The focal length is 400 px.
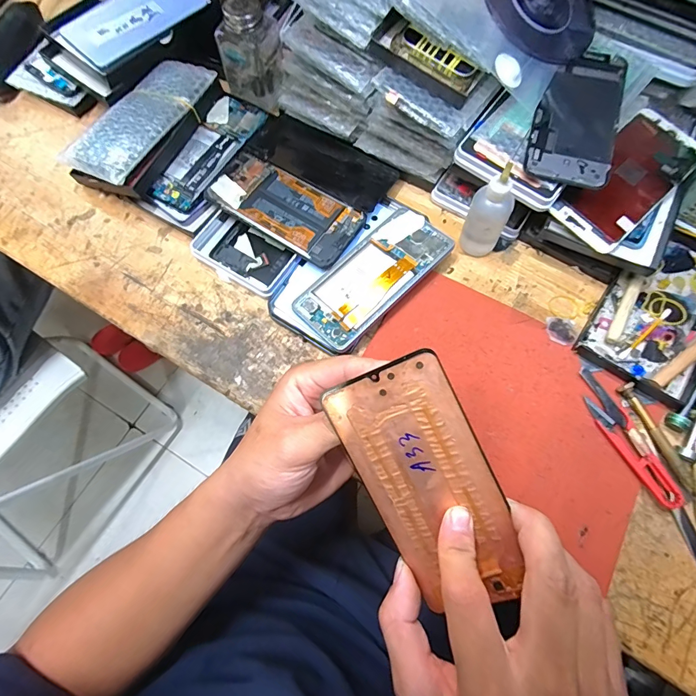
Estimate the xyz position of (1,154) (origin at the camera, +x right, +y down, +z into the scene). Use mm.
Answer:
(-390, -217, 448)

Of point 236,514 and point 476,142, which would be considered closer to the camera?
point 236,514

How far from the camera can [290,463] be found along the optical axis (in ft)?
0.750

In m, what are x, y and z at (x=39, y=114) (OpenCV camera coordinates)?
(-0.359, -0.272, 0.464)

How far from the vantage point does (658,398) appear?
1.137 ft

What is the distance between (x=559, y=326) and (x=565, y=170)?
0.447ft

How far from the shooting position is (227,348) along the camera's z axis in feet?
1.236

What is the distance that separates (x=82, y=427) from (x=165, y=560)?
0.930 meters

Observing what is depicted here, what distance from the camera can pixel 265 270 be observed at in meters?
0.400

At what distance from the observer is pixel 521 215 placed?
1.314 ft

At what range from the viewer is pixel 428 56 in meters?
0.337

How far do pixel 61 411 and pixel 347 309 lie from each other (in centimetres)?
100.2

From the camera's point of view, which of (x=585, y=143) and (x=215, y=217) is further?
(x=215, y=217)

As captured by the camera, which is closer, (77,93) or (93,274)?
(93,274)

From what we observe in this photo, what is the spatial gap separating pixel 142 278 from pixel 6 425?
1.472ft

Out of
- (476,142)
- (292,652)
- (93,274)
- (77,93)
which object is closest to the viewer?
(292,652)

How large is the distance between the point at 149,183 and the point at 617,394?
1.615 feet

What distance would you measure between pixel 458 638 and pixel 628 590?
0.706 ft

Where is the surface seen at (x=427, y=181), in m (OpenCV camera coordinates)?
(0.085, -0.177, 0.423)

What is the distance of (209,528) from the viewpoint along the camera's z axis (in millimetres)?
267

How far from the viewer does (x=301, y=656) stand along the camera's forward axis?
0.322m

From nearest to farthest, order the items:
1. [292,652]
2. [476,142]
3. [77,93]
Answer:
[292,652], [476,142], [77,93]

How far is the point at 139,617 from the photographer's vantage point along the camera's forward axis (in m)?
0.280
